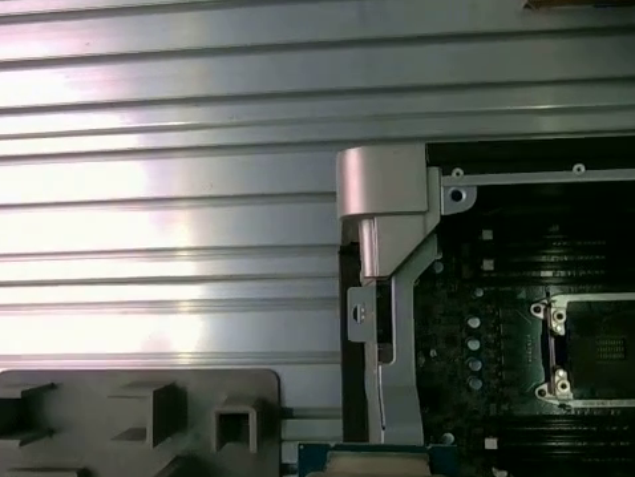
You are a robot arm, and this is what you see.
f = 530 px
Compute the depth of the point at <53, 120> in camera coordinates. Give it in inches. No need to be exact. 16
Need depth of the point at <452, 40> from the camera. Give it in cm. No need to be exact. 41
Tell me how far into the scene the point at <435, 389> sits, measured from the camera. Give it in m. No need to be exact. 0.35
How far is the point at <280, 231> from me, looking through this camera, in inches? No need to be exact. 15
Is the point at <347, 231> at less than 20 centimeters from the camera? no
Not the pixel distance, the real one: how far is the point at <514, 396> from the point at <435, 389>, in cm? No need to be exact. 5
